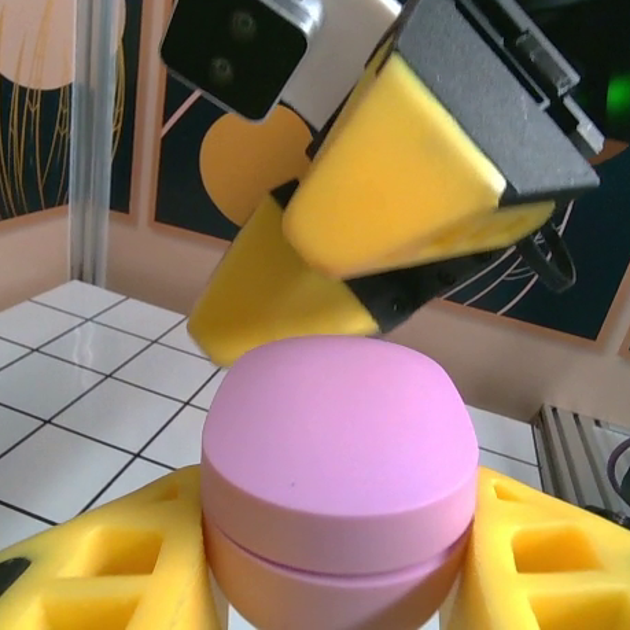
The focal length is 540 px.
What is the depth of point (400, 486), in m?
0.064
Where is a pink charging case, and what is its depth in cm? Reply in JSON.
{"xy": [341, 455], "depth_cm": 6.8}
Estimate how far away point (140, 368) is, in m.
0.652
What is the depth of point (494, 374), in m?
0.775
